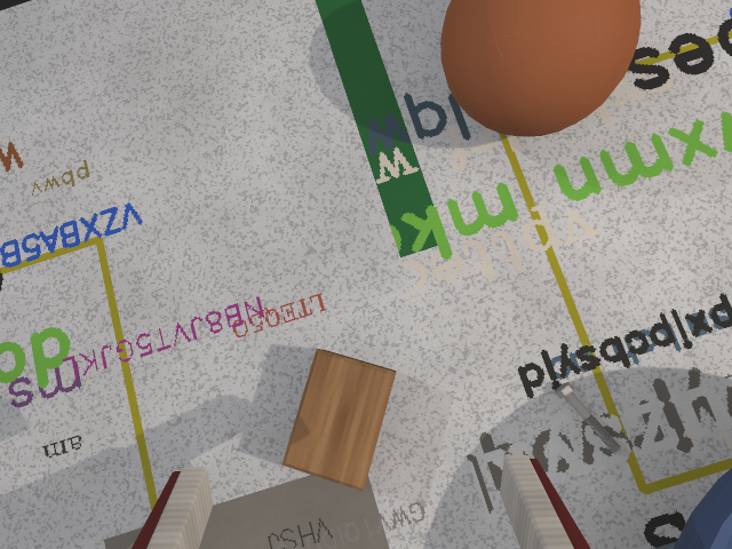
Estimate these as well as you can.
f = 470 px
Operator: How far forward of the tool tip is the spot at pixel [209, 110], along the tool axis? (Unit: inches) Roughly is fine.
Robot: The approach-axis offset between the TCP and the spot at pixel [209, 110] is 6 in.
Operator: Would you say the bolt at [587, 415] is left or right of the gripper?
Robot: In the photo, the bolt at [587, 415] is found to the right of the gripper.
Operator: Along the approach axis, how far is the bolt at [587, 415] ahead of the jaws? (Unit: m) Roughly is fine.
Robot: In the gripper's forward direction, the gap from the tips to the bolt at [587, 415] measures 0.06 m.
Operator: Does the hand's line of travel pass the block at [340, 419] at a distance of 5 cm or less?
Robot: yes
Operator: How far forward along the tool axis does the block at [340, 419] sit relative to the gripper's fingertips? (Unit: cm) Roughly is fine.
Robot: The remaining forward travel before the fingers are even with the block at [340, 419] is 6 cm.
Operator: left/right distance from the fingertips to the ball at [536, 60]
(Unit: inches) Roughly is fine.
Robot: The lateral move that lines the hand up with the ball at [536, 60] is 2 in right.
